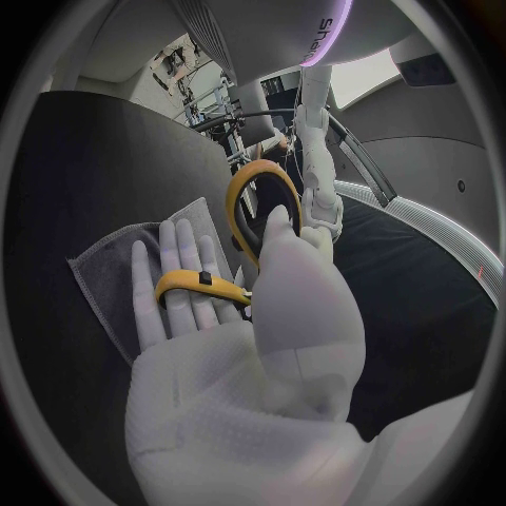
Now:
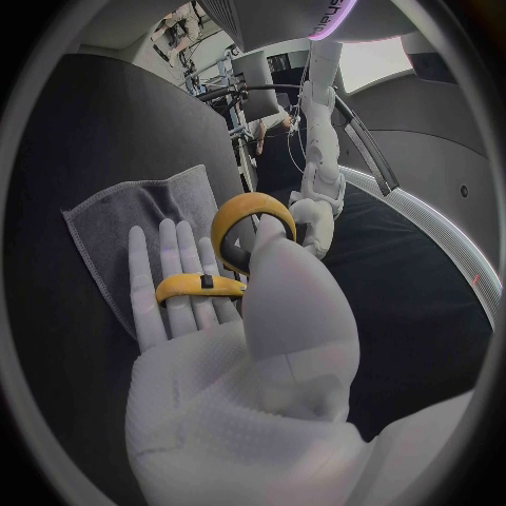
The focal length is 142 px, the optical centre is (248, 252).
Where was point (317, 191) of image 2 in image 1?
[316, 217]
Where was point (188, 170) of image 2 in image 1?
[189, 205]
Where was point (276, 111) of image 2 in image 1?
[272, 134]
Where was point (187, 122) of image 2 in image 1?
[186, 156]
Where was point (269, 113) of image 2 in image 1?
[265, 137]
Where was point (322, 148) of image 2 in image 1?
[318, 173]
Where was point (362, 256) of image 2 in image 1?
[365, 269]
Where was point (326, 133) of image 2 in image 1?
[321, 157]
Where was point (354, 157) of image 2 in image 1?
[350, 171]
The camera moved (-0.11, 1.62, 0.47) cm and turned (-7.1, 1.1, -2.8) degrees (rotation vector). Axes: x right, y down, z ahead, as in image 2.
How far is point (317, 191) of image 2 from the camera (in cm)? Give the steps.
Same point in image 1: (316, 217)
Lens distortion: too large to triangulate
Depth by eye ≈ 26.6 cm
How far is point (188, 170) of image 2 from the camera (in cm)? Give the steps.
Same point in image 1: (189, 205)
Lens distortion: too large to triangulate
Depth by eye ≈ 24.9 cm
